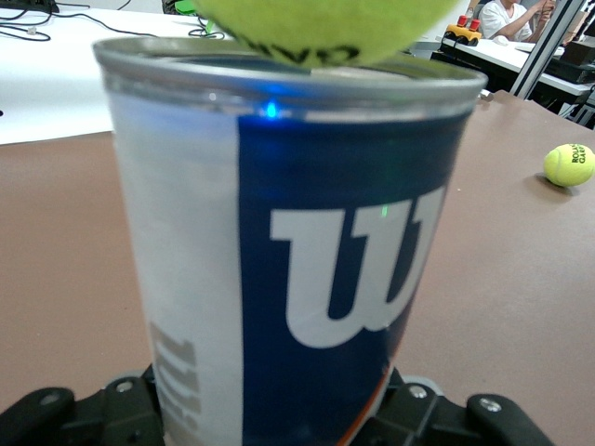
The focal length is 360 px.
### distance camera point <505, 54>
163.7 centimeters

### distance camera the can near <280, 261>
6.9 centimeters

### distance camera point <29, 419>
9.3 centimeters

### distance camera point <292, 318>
7.5 centimeters

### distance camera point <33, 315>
23.8 centimeters

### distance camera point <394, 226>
7.4 centimeters

